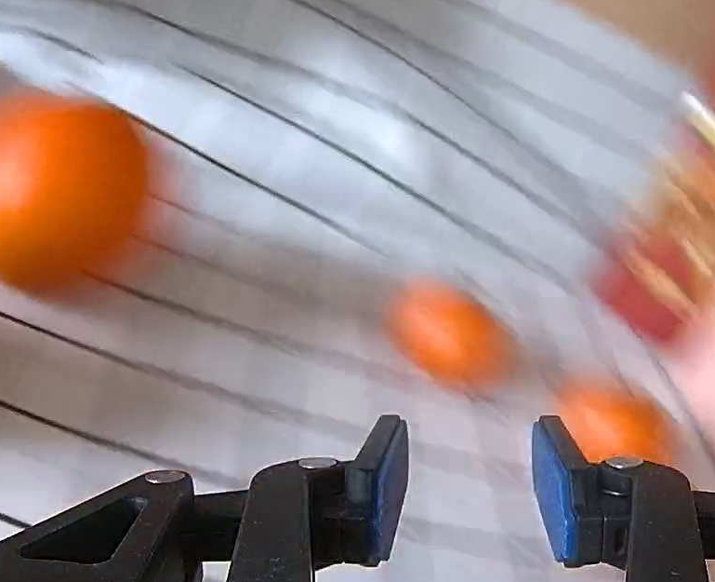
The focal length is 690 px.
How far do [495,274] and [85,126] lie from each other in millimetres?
270

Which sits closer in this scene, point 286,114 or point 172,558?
point 172,558

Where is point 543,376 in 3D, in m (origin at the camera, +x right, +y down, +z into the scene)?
(0.093, 0.044, 0.343)

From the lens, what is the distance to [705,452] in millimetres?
341

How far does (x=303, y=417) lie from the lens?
0.817ft

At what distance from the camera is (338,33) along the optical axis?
375 millimetres

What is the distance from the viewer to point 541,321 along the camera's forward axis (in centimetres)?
39.2

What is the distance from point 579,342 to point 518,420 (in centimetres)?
11.0

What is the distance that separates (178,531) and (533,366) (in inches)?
11.24

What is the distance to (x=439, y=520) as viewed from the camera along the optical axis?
0.761 ft

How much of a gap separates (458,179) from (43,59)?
0.25 meters

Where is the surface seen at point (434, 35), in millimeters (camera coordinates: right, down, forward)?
(47, -164, 427)

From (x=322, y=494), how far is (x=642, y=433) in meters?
0.20

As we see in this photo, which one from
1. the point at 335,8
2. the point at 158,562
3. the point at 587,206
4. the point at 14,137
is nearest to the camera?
the point at 158,562

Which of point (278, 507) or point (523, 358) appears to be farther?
point (523, 358)

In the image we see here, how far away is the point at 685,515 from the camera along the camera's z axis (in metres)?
0.08

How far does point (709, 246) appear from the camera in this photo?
0.40m

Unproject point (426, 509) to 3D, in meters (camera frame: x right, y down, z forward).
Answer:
(0.022, 0.076, 0.234)

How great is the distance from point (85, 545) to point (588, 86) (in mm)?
440

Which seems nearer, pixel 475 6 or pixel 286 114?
pixel 286 114

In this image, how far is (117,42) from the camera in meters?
0.35

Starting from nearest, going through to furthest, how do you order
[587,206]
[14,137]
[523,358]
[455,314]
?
[14,137]
[455,314]
[523,358]
[587,206]

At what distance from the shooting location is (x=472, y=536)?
0.755 ft
